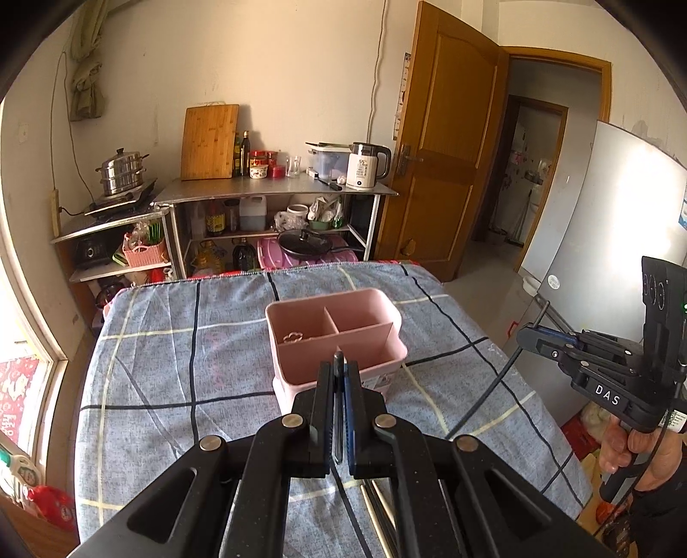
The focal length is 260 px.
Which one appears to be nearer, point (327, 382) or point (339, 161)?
point (327, 382)

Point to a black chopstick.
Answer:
(338, 412)

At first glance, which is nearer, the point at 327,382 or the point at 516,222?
the point at 327,382

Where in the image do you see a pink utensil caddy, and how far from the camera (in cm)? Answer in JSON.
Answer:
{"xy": [335, 339], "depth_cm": 29.4}

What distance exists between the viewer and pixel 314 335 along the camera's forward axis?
13.03 inches

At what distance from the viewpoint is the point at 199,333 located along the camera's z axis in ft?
1.345

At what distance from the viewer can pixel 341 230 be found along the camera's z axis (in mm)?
1617

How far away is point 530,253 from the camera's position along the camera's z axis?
2.283 metres

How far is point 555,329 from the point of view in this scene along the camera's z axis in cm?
75.9

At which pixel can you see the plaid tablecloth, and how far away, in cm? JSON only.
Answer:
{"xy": [172, 365], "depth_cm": 34.6}

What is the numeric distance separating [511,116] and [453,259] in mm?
2148

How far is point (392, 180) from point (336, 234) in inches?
19.50

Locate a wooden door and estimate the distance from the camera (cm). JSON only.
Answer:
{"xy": [447, 142], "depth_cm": 126.6}

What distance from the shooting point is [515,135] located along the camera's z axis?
2.311 m

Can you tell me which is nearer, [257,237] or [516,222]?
[257,237]

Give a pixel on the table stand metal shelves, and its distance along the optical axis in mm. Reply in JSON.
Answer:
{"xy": [275, 193], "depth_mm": 1080}

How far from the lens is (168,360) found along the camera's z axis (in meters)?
0.352

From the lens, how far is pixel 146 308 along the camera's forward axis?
42.9cm

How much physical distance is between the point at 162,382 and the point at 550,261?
3044 millimetres

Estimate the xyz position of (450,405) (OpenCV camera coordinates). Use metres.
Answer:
(0.167, 0.160, 0.356)

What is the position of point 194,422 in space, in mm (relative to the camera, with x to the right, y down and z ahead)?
(-194, 161, 285)

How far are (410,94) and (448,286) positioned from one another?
145.1 cm
